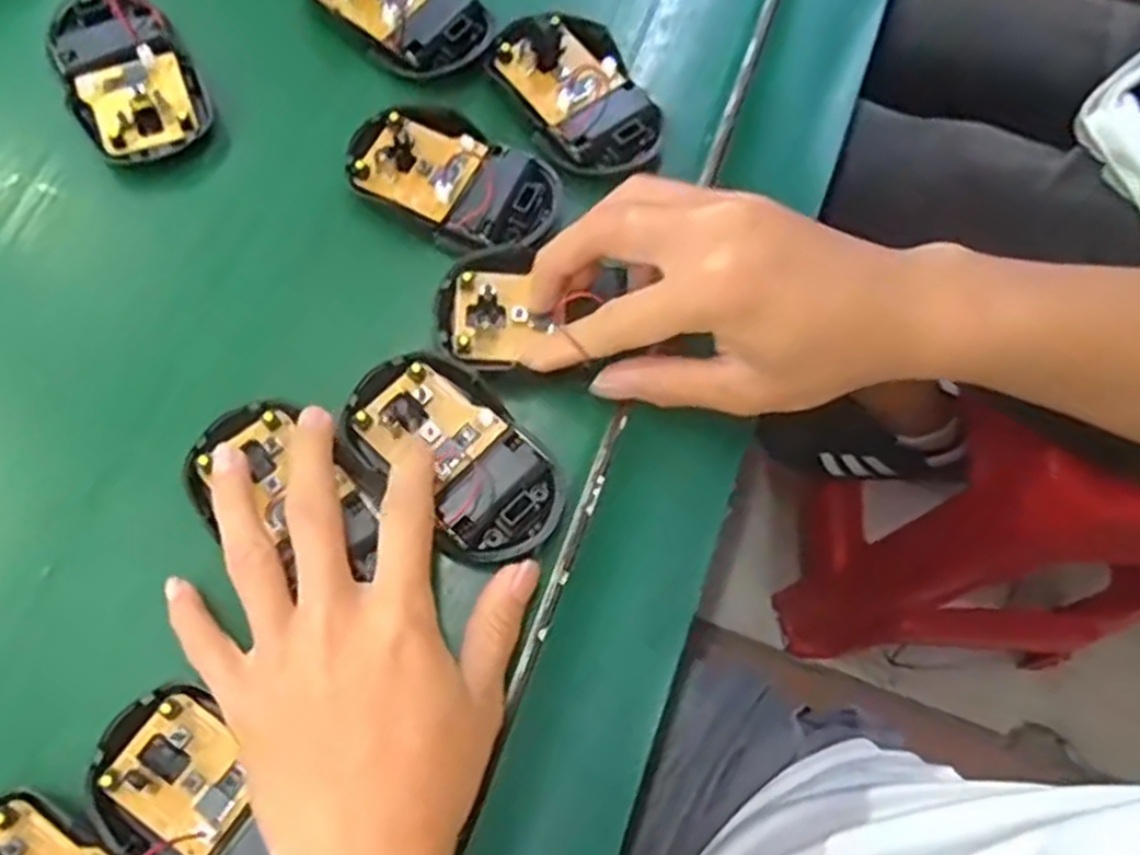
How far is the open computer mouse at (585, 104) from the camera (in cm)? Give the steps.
Edge pixels: (523, 17), (637, 171)
Actual size ≈ 8.9 cm
Apparent size = √((637 − 523)² + (171 − 17)²) = 192 px
Focal length ≈ 810 px
Depth = focal length × actual size ÷ apparent size = 810 × 8.9 ÷ 192 = 37.5 cm
